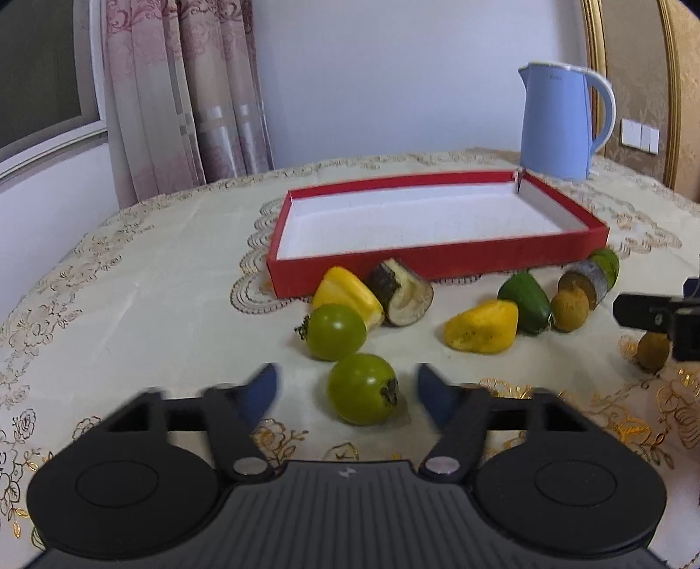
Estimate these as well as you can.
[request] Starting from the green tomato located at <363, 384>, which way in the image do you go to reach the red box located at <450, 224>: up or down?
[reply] up
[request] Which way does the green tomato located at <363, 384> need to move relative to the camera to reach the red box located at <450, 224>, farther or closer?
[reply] farther
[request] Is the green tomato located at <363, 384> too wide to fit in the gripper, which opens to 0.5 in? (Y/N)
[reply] Y
